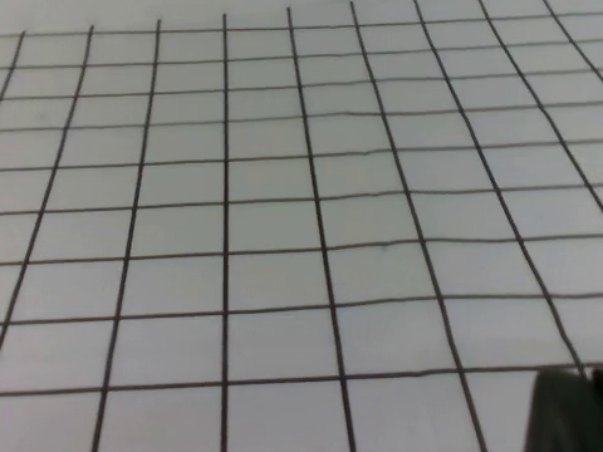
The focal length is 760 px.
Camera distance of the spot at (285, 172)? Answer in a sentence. The estimated depth of the spot at (285, 172) from the camera is 0.437m.
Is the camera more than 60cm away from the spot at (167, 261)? no
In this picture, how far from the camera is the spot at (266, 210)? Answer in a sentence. Looking through the camera, the spot at (266, 210) is about 0.410m away.
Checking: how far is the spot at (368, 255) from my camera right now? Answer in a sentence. The spot at (368, 255) is at a depth of 0.384m.
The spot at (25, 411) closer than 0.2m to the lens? no
